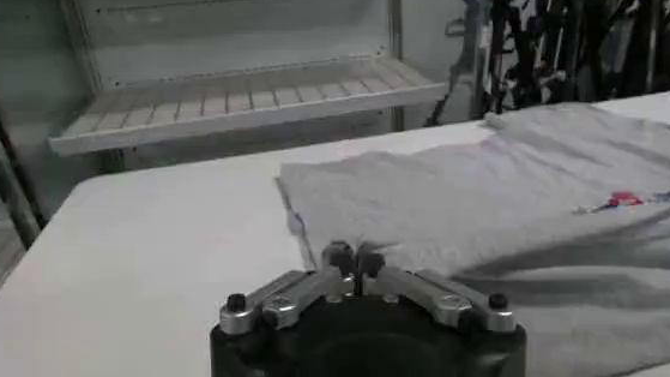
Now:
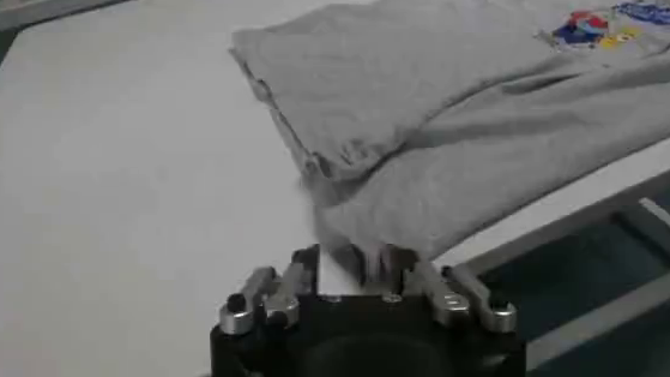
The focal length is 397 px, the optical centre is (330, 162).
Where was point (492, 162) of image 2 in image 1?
out of view
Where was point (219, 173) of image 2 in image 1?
out of view
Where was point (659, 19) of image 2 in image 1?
out of view
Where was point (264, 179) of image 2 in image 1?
out of view
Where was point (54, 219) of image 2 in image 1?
out of view
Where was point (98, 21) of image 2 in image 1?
[166, 184]
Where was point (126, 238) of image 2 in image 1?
out of view
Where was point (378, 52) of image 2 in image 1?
[561, 326]
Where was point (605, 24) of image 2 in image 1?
out of view
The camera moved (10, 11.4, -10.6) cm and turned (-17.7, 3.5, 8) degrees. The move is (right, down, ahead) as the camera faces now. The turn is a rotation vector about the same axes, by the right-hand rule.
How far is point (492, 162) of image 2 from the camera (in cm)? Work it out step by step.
Match in image 1: out of view, so can't triangulate
Estimated depth: about 28.2 cm
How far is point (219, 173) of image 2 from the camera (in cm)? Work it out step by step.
Match in image 1: out of view, so can't triangulate
Estimated depth: about 30.8 cm
